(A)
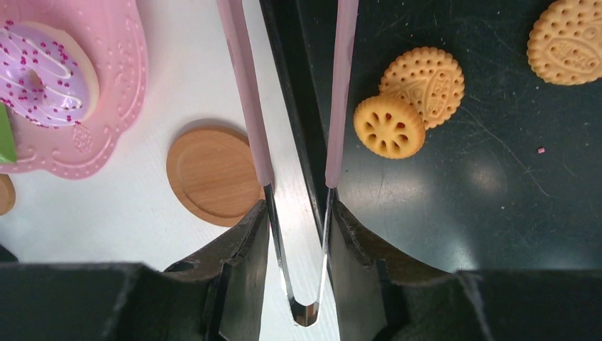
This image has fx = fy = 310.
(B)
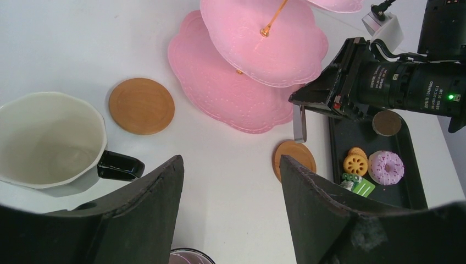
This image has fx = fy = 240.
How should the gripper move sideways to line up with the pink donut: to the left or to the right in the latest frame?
right
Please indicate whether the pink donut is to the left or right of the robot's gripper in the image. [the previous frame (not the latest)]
left
